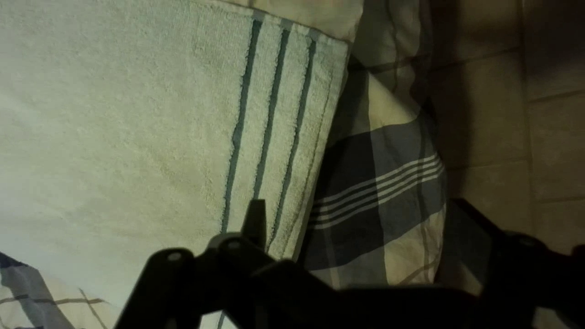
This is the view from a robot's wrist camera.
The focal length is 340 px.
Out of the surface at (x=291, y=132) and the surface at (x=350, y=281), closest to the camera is the surface at (x=291, y=132).
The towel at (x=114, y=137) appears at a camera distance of 310 mm.
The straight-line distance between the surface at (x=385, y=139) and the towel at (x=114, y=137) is 285 mm.
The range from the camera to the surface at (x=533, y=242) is 114 mm.
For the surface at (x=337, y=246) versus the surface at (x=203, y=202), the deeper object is the surface at (x=337, y=246).
